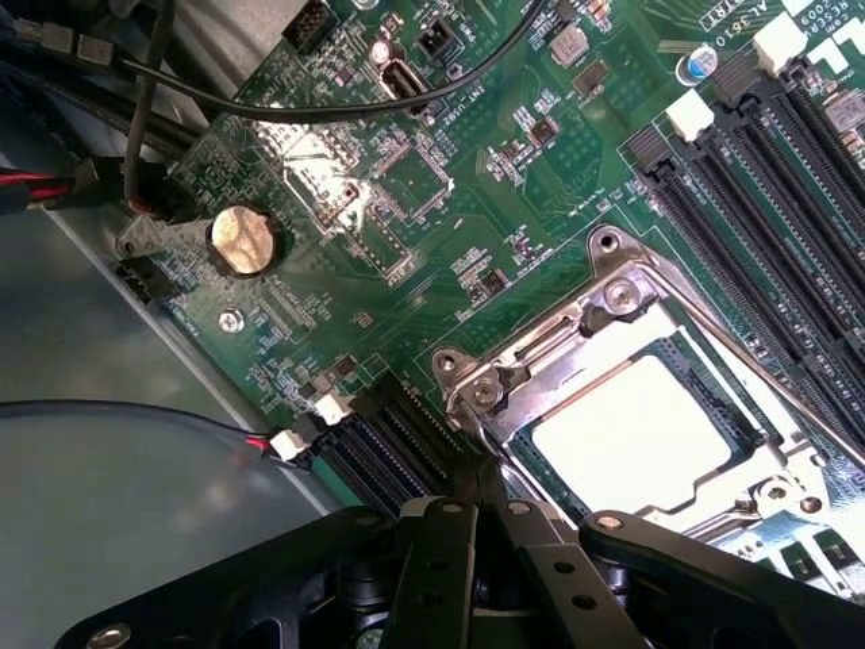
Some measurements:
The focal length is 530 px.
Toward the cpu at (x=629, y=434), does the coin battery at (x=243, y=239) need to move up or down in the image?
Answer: down
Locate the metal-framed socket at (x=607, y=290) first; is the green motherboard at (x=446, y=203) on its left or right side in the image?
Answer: left
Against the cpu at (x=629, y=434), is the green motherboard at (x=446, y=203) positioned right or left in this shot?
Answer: left
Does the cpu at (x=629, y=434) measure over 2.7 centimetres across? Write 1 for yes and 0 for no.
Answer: 1
